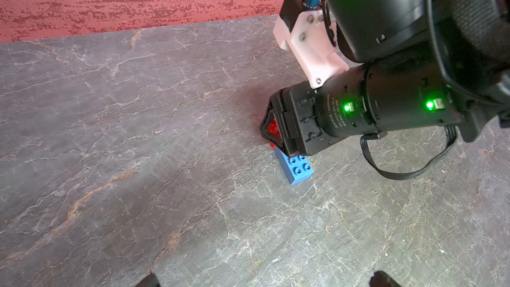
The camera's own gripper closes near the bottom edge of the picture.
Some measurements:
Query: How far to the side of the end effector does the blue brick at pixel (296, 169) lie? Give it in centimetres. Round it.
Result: Approximately 4 cm right.
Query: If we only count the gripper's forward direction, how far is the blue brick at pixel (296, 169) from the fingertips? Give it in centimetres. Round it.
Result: Roughly 19 cm ahead of the tips.
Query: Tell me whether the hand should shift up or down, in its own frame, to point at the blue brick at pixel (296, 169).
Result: You'd move down.
